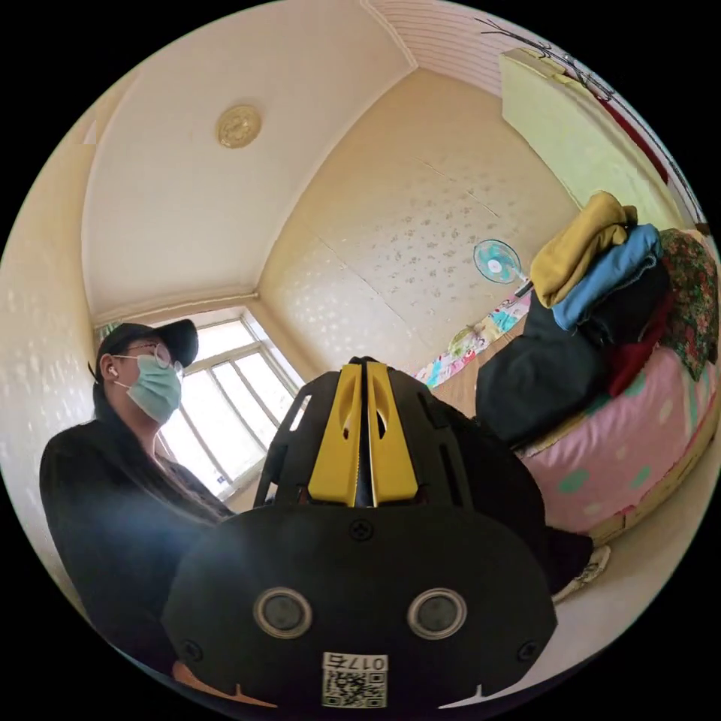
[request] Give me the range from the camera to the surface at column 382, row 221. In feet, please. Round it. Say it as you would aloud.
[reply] six feet
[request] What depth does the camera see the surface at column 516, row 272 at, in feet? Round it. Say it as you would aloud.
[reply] four feet
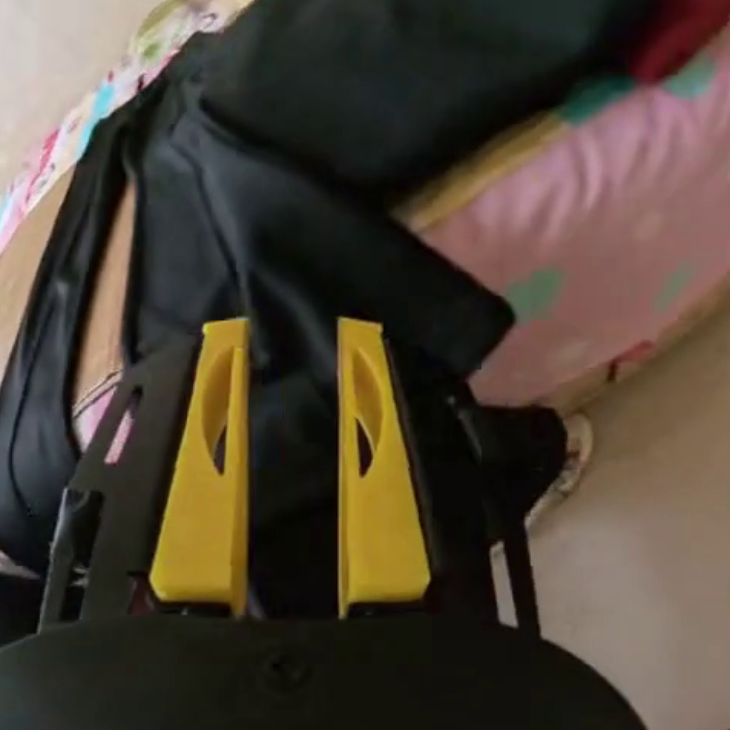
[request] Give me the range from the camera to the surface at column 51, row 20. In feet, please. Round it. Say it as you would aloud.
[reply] three feet
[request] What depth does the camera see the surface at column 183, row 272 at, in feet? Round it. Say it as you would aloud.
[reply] one foot
